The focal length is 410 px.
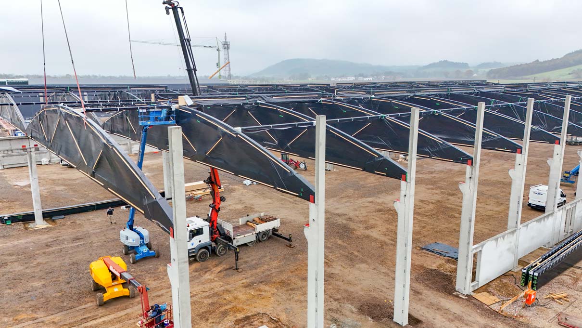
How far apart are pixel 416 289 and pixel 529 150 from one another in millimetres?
40396

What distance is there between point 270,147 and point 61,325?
37.2 ft

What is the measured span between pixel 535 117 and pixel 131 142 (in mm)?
37562

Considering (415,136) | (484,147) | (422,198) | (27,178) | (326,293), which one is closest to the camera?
(415,136)

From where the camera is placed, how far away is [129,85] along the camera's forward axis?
51.2 m

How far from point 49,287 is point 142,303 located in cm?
558

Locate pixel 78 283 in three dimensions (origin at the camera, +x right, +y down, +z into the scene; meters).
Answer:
(-8.83, 4.96, 17.02)

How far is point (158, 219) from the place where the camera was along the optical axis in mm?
11297

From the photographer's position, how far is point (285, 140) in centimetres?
1953

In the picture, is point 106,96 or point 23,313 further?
point 106,96

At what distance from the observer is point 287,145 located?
1952cm

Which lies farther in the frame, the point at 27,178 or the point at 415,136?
the point at 27,178

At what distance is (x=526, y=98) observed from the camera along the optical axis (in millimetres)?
32500

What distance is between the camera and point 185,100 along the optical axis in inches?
753

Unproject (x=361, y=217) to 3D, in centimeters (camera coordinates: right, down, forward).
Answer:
(435, 330, 2528)

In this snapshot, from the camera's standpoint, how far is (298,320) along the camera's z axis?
47.5ft

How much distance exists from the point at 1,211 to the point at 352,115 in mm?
23105

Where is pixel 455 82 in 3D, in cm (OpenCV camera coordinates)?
(2932, -1451, 7306)

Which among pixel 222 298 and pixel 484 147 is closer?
pixel 222 298

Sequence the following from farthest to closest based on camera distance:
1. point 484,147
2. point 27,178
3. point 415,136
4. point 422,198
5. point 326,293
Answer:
1. point 27,178
2. point 422,198
3. point 484,147
4. point 326,293
5. point 415,136

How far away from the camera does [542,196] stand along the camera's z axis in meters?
26.5

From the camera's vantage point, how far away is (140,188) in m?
12.2

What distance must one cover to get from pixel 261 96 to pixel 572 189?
25.5m
